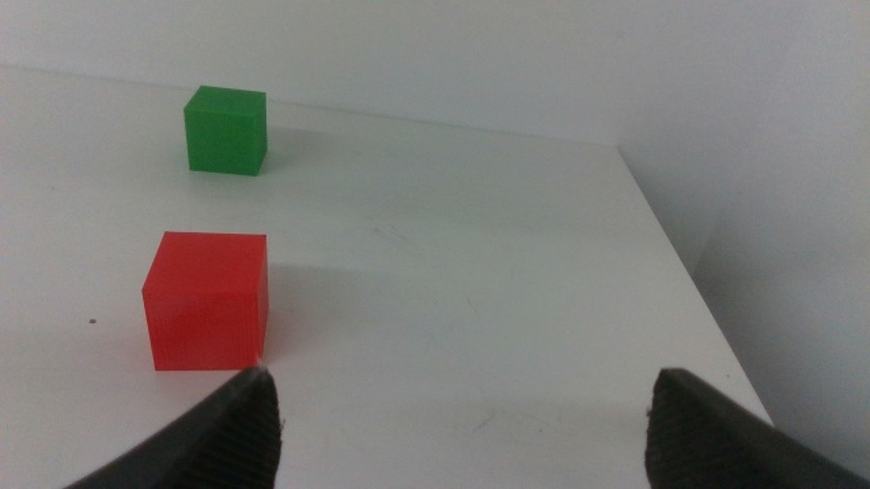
Is the gripper going to be short of the green cube seen at x=226, y=129 even after moving 0.2 meters in the direction it points? Answer yes or no. -> yes
How far apart sideways are the gripper tips and the red cube seen at x=207, y=299, and in what direction? -> 0.114 meters to the left to line up with the red cube seen at x=207, y=299.
Tell me whether the green cube seen at x=226, y=129 is left or right of the end effector. -> From what I can see, left.
How far in front of the tool tip does the red cube seen at x=207, y=299 sit along the gripper's pointing direction, ignoring sideways offset? -> 0.162 meters or so.
